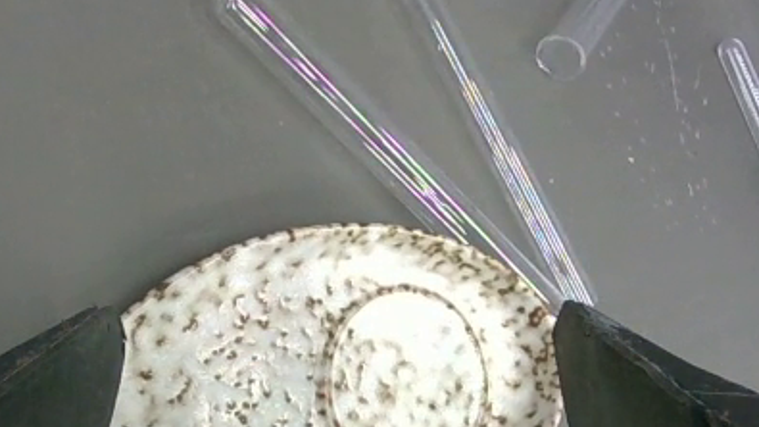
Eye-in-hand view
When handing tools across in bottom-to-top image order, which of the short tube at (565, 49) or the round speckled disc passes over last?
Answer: The short tube.
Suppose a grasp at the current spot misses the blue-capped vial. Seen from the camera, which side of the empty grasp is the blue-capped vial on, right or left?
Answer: Right.
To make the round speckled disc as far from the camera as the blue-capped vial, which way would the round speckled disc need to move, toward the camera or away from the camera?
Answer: Away from the camera.
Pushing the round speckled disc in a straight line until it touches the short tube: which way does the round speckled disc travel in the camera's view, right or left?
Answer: Right.
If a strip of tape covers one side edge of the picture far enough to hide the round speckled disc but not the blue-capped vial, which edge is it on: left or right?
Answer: Left.
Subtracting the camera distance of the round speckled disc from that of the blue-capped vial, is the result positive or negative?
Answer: Positive.
